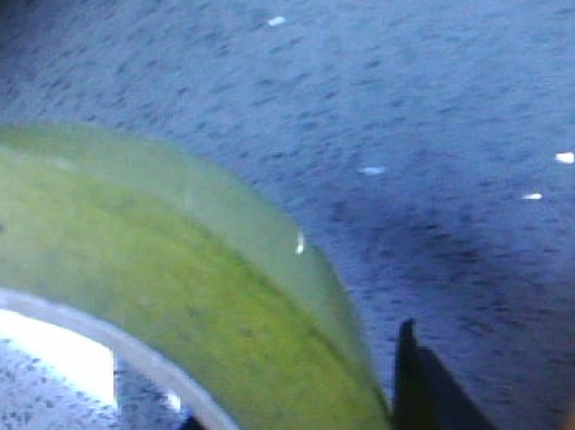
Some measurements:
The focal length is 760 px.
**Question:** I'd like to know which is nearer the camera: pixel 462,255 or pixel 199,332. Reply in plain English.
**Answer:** The nearer to the camera, of pixel 462,255 and pixel 199,332, is pixel 199,332.

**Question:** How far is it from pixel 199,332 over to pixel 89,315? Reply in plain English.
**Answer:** distance from pixel 199,332 to pixel 89,315 is roughly 1.1 centimeters

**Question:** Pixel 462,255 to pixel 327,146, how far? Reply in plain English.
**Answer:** The actual distance between pixel 462,255 and pixel 327,146 is close to 5.7 centimeters.

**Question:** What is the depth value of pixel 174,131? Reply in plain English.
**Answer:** The depth of pixel 174,131 is 25.9 centimeters.

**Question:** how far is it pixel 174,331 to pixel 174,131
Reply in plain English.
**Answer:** Going straight from pixel 174,331 to pixel 174,131 covers 18.4 centimeters.

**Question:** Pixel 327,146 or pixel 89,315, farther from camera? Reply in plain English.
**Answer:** When pixel 327,146 and pixel 89,315 are compared by camera distance, the farther is pixel 327,146.

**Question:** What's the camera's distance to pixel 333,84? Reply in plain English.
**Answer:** The camera depth at pixel 333,84 is 25.9 centimeters.

